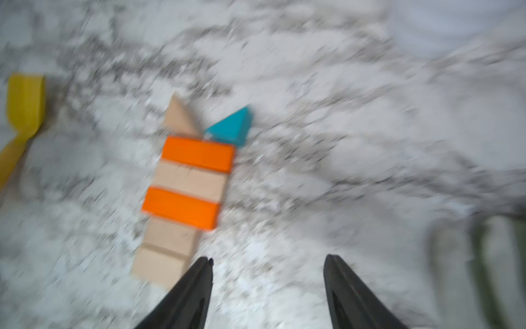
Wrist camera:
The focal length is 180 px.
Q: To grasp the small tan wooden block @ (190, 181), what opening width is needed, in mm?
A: 30 millimeters.
